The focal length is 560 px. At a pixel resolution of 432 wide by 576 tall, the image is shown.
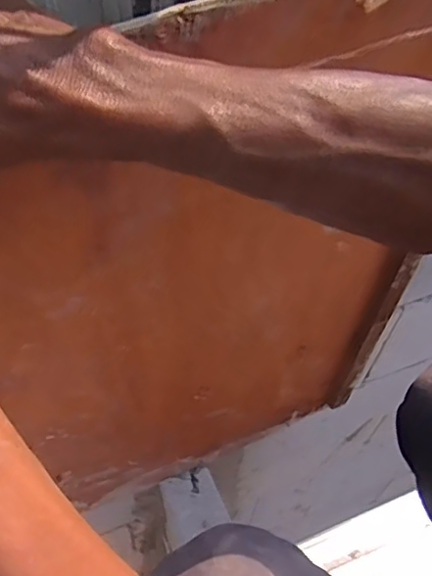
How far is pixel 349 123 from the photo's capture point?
0.26m

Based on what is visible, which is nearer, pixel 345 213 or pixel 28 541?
pixel 28 541

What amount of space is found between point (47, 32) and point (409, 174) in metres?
0.17

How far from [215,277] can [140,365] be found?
12.4 centimetres

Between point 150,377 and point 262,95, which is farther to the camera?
point 150,377

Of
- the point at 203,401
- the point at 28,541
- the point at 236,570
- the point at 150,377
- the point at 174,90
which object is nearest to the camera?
the point at 28,541

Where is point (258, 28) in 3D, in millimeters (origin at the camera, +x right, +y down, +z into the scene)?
(22, -143, 331)

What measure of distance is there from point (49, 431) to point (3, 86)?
0.41 meters

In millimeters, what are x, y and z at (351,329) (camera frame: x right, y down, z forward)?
(157, 53, 671)

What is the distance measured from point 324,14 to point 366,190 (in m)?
0.13

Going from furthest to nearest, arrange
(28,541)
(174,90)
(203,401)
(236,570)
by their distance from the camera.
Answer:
(203,401)
(236,570)
(174,90)
(28,541)

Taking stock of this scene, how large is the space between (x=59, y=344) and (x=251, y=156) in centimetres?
26.6

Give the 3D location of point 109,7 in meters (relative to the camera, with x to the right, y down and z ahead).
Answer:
(-0.071, -0.179, 0.373)

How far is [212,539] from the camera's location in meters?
0.35

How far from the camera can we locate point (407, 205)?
0.28 m

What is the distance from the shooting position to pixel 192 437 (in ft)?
2.31

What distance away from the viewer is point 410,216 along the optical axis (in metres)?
0.28

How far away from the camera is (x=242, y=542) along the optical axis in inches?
13.30

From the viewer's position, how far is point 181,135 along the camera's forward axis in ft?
0.82

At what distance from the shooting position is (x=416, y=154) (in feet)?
0.86

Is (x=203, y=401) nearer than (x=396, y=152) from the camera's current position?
No

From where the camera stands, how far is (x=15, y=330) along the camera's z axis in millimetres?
419

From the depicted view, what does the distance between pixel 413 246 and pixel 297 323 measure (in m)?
0.32
